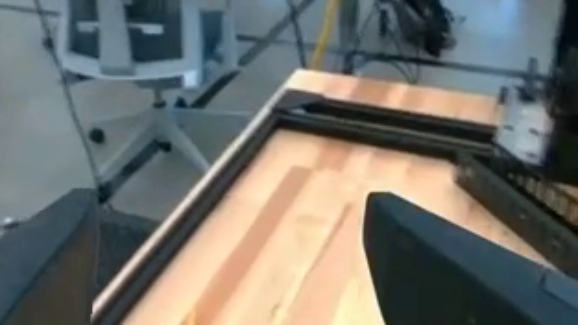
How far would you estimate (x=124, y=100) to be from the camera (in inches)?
101.79

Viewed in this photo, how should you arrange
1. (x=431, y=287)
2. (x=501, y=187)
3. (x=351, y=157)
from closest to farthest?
(x=431, y=287)
(x=501, y=187)
(x=351, y=157)

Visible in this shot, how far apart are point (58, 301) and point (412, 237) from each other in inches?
2.03

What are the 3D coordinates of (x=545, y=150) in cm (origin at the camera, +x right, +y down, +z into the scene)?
(27.6, -1.5, 71.0)

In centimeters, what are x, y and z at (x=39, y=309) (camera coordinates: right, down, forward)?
(-3.0, 1.8, 7.0)

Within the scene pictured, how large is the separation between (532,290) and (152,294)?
0.572m

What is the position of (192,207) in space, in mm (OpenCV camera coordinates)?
(-114, 53, 702)

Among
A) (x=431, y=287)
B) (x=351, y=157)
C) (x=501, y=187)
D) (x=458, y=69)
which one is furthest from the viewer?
(x=458, y=69)

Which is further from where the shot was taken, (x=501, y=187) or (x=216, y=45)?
(x=216, y=45)

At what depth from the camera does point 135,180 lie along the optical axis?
206.2 centimetres

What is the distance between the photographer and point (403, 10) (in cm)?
266.8

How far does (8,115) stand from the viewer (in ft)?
8.309

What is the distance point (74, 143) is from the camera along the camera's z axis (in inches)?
92.33

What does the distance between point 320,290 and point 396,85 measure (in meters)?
0.398

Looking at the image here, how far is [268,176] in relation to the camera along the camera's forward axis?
2.518 feet

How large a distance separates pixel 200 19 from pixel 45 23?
2.076 meters

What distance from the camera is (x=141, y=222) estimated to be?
3.525 feet

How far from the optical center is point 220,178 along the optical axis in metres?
0.747

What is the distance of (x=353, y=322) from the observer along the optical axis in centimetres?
58.7

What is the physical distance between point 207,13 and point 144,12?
19.6 centimetres

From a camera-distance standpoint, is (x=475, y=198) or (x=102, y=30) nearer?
(x=475, y=198)

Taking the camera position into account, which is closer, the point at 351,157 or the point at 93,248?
the point at 93,248

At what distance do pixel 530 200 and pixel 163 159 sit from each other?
1.652 m
